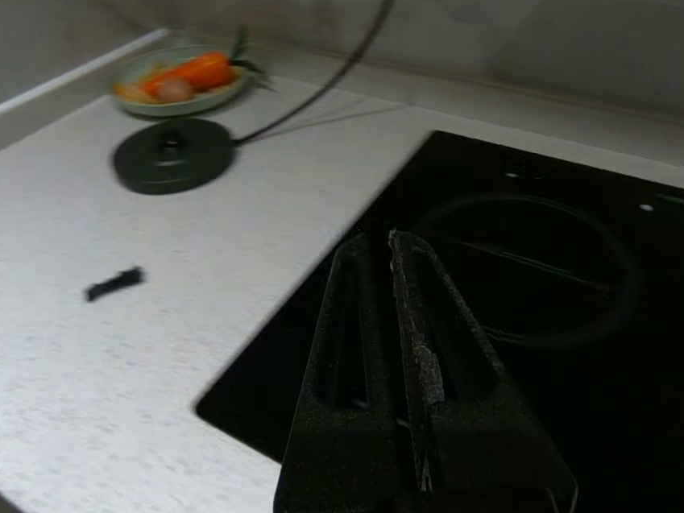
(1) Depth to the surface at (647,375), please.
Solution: 367 mm
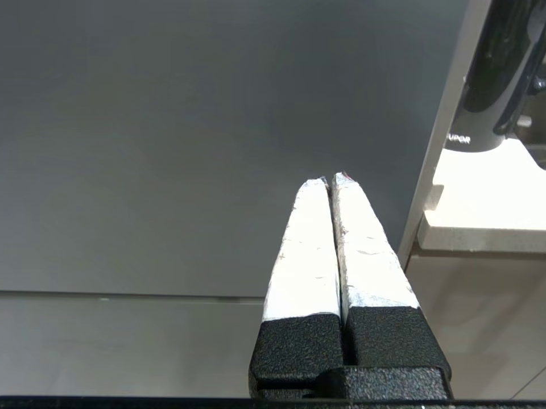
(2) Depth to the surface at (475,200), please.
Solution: 424 mm
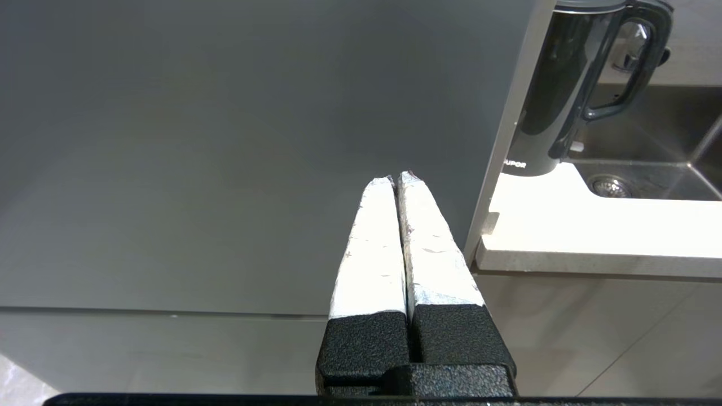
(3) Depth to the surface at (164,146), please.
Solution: 256 mm
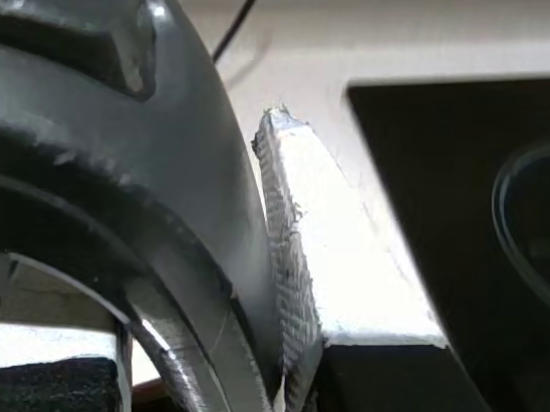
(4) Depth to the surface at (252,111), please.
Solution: 544 mm
